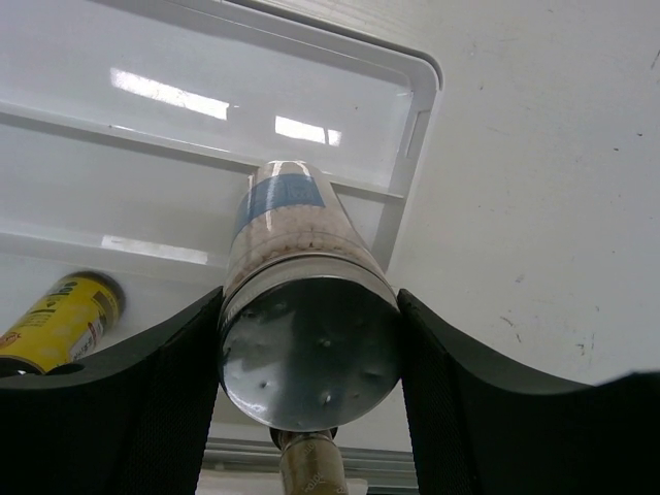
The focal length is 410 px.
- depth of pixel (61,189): 25.2 cm
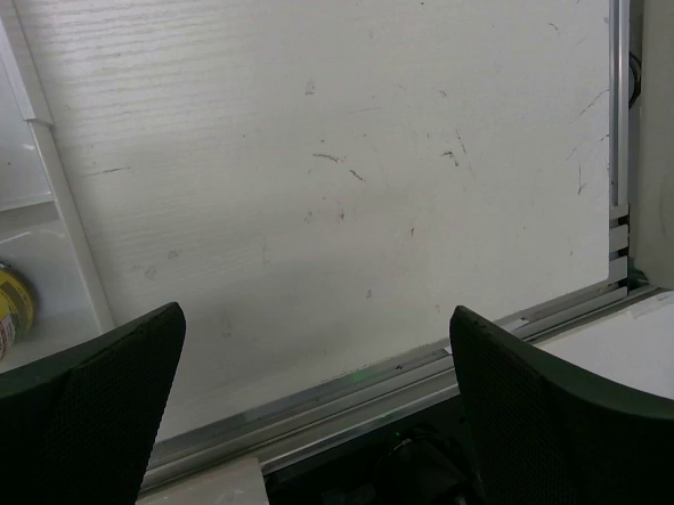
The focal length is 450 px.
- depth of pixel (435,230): 30.1 cm
